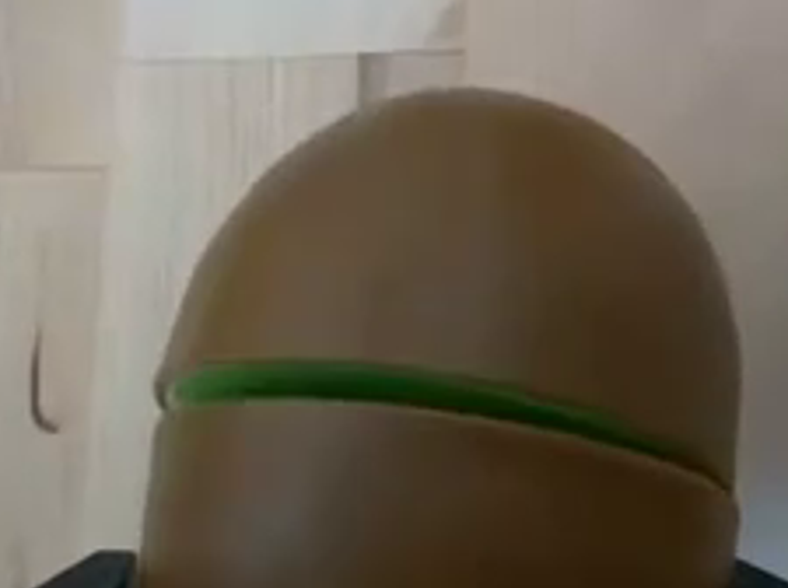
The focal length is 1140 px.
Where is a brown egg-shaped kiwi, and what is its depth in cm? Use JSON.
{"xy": [443, 467], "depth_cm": 8.2}
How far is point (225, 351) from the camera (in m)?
0.09
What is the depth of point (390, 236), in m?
0.09
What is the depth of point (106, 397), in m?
0.13
